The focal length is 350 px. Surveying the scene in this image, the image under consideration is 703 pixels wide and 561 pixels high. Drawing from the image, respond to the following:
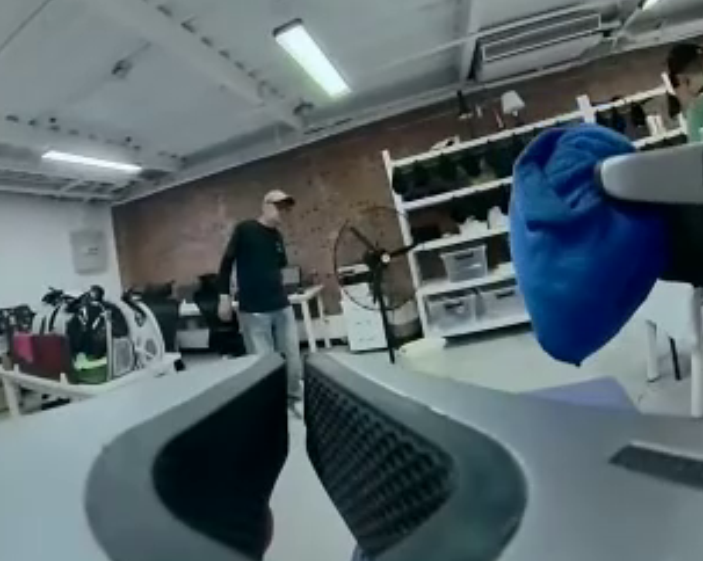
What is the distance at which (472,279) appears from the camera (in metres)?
3.33

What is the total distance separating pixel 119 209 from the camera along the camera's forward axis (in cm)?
482.8

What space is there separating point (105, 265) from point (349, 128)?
13.318 ft

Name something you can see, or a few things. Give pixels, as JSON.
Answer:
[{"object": "cloth", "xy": [578, 244]}]

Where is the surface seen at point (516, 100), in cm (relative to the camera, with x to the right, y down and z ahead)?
(163.6, -161.7, 294.8)

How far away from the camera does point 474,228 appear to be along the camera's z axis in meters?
3.25

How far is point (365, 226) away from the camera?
3982 mm

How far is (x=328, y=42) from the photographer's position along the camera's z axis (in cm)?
249.9

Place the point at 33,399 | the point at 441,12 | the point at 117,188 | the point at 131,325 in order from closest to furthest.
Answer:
1. the point at 131,325
2. the point at 441,12
3. the point at 33,399
4. the point at 117,188

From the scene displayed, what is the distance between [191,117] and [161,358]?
8.956 ft

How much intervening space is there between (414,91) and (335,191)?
152.5 centimetres

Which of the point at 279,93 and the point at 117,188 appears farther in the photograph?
the point at 117,188

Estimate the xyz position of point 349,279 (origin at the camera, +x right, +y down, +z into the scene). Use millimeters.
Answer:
(-24, -9, 3850)

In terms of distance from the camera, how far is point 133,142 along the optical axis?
3.48 metres

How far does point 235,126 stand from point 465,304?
3307 millimetres

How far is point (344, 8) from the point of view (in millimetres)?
2054

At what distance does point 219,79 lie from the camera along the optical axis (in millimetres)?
2305

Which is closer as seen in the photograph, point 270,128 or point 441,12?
point 441,12
